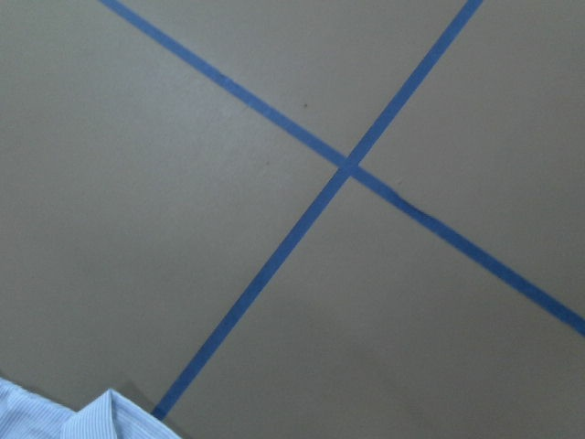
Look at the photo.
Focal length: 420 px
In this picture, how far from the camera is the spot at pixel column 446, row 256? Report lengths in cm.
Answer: 29.3
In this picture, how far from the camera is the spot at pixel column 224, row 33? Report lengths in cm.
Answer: 35.6
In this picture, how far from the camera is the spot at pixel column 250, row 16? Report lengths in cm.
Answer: 35.5
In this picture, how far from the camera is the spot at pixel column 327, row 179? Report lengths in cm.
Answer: 31.7
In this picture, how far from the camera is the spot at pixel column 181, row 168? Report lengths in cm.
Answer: 33.6
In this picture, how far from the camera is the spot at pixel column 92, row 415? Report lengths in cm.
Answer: 29.4
